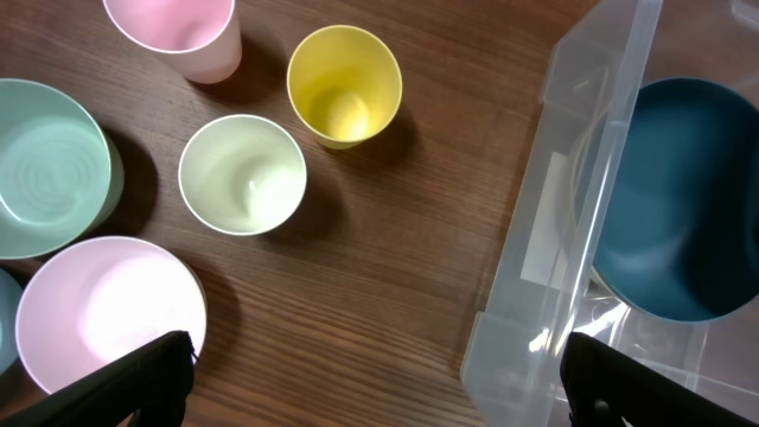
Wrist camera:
Of the pink cup at 185,30 or the pale green cup at 62,170, which would a left-moving sweep hit last?
Options: the pink cup | the pale green cup
the pale green cup
If the arm carries something sideways from the pale green cup at 62,170 to the yellow cup at 344,71, which direction does it move across the picture, left or right?
Options: left | right
right
Tapping the pink bowl at 114,292 on its left edge sends it which way, away from the centre or toward the centre of the image?
Options: away from the centre | toward the centre
toward the centre
If this photo were mirrored horizontally, on which side of the pink cup at 185,30 would the gripper appear, left or right?
Options: left | right
left
Moving the pink bowl at 114,292 away from the photo's centre by pulling: which side is the puller on, right or left?
Options: left | right
left
